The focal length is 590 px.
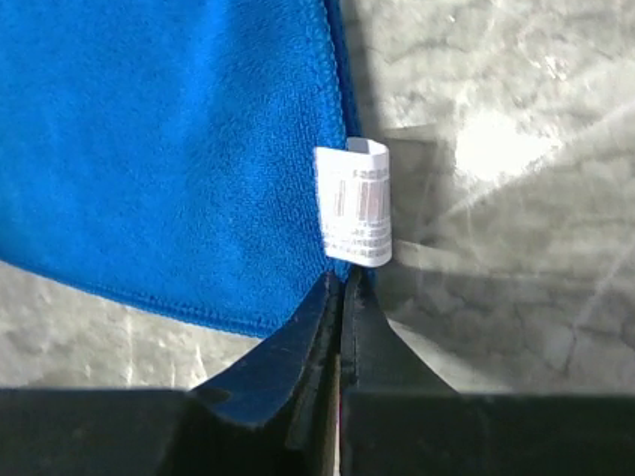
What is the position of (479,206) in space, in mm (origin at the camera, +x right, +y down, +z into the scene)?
(34, -7, 120)

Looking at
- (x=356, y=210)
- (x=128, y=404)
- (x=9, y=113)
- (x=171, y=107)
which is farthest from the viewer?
(x=9, y=113)

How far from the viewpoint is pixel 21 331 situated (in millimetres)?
370

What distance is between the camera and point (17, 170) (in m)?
0.272

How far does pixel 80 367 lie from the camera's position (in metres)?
0.323

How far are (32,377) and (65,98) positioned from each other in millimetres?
239

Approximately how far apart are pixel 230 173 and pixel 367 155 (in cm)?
5.5

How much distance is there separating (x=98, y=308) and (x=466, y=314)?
0.195 metres

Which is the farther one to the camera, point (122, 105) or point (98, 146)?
point (98, 146)

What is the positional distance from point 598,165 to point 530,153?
13 mm

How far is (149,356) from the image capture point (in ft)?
0.848

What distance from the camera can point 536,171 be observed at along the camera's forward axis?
0.109 metres

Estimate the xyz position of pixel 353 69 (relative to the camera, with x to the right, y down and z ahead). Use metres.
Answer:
(0.008, -0.037, 0.129)

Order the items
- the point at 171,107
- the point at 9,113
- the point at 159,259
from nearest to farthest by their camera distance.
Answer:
1. the point at 171,107
2. the point at 159,259
3. the point at 9,113

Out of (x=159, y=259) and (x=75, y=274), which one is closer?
(x=159, y=259)

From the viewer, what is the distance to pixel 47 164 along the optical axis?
25.0cm

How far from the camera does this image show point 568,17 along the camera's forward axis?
95 mm

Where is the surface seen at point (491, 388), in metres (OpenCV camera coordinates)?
(0.041, 0.035, 0.137)

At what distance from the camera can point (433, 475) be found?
31 millimetres

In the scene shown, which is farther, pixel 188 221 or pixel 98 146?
pixel 98 146

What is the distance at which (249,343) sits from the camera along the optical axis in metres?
0.201

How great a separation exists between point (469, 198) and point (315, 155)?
4.0 cm

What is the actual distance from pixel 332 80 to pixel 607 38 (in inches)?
2.27
